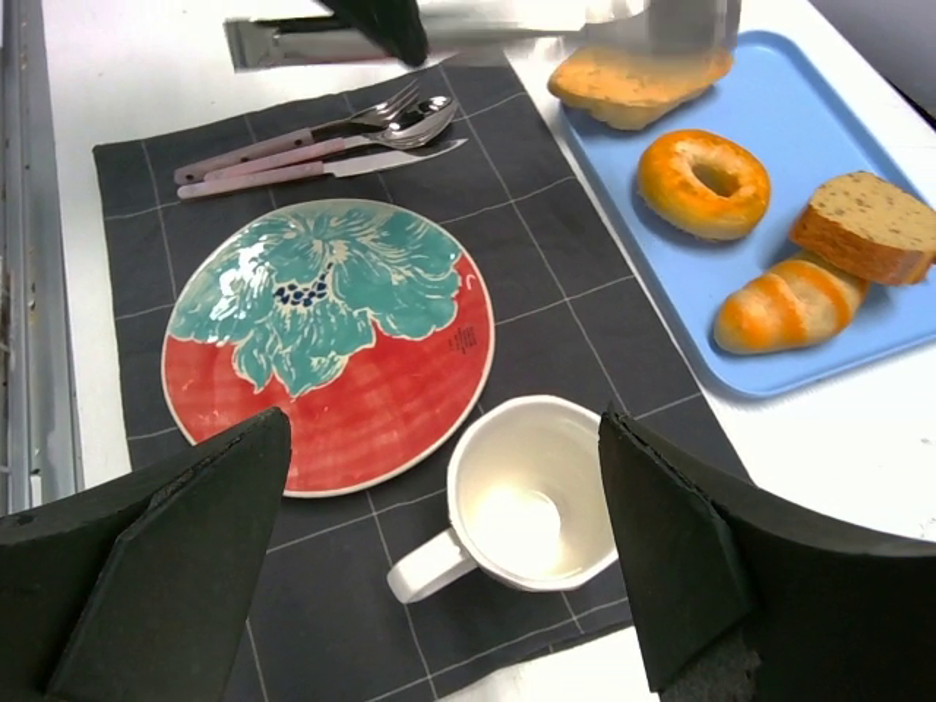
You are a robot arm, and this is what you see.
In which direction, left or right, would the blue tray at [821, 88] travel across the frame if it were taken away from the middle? right
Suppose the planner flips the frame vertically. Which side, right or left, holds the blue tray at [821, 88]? right
